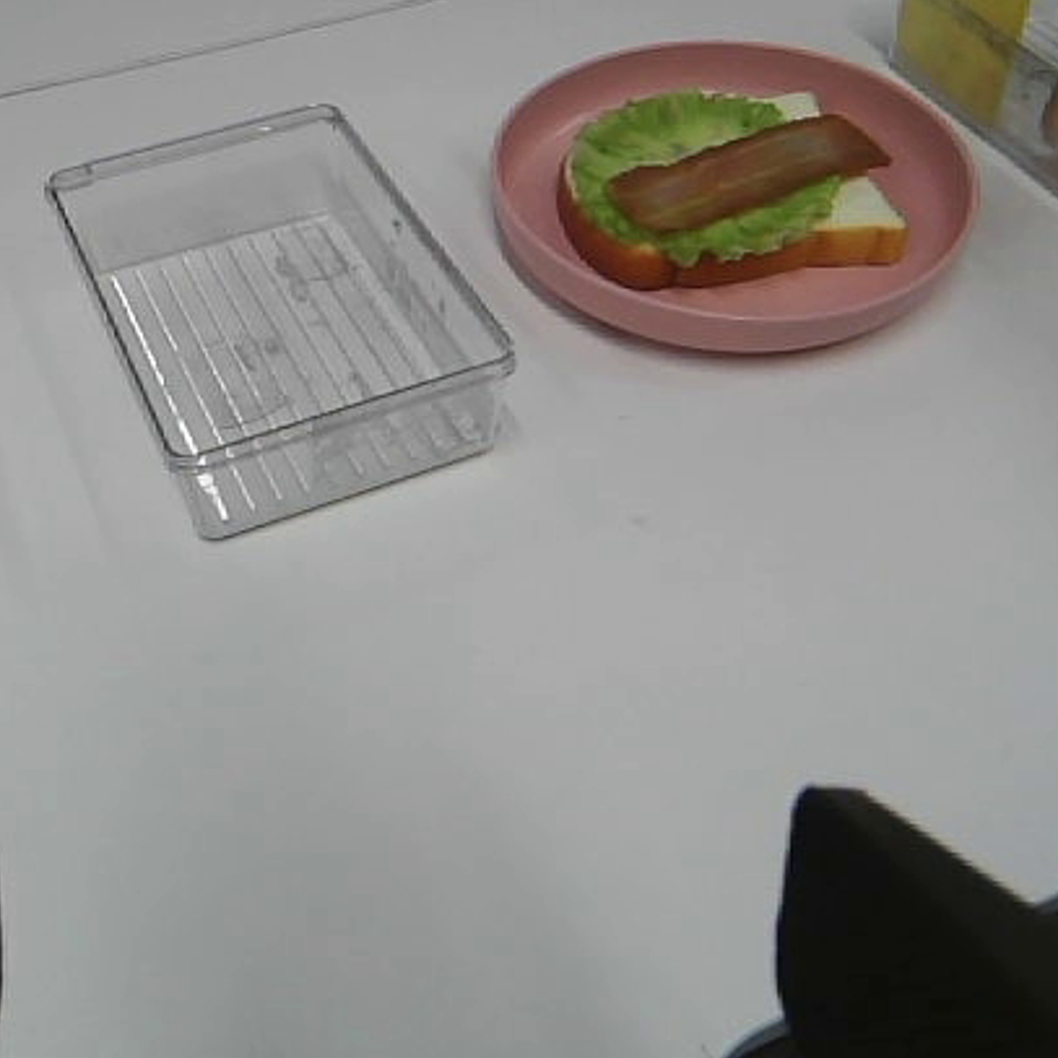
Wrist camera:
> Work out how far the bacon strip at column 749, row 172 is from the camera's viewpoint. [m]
Maybe 0.557 meters.
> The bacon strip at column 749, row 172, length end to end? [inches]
About 4.6 inches, I think.
